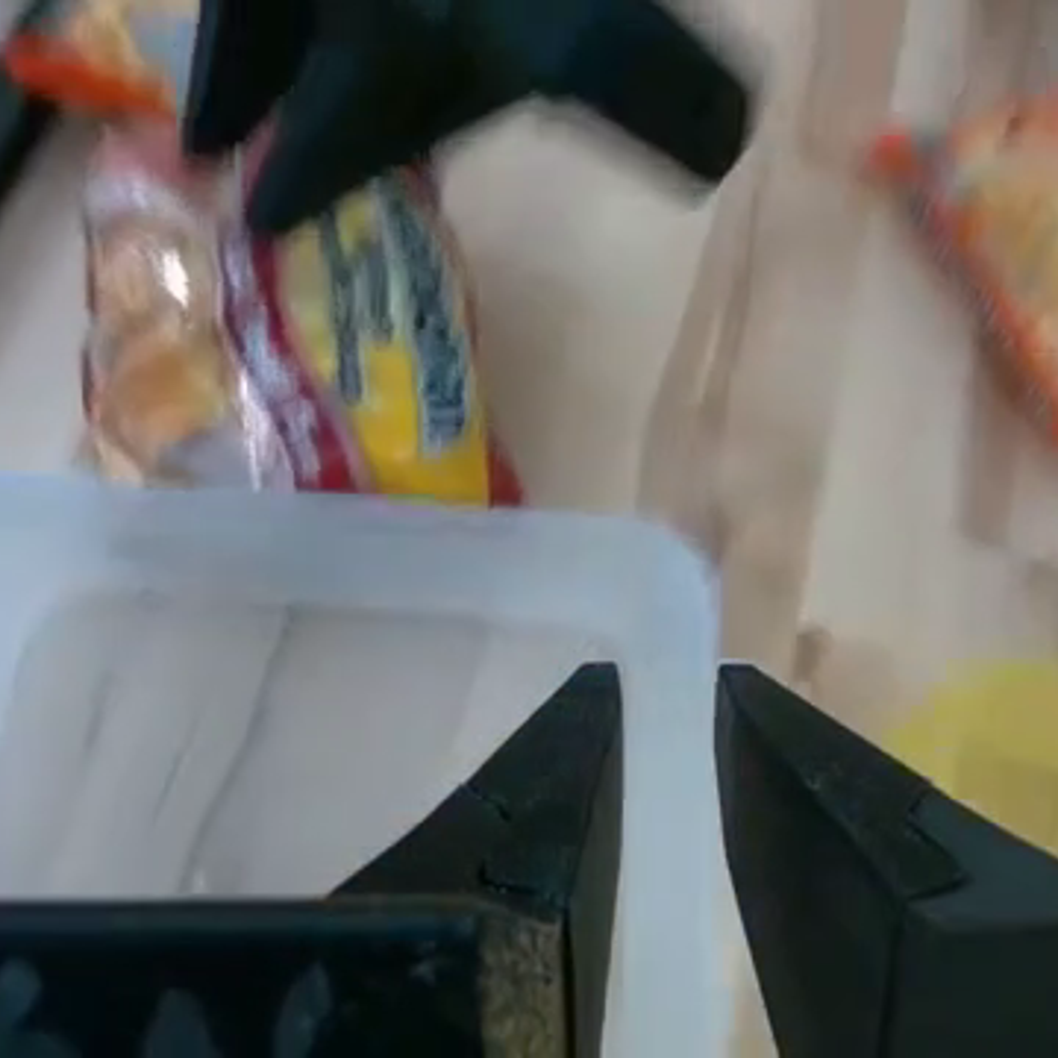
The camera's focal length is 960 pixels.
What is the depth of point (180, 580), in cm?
26.7
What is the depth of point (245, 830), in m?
0.249
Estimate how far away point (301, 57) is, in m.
0.241
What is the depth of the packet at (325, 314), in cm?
26.3
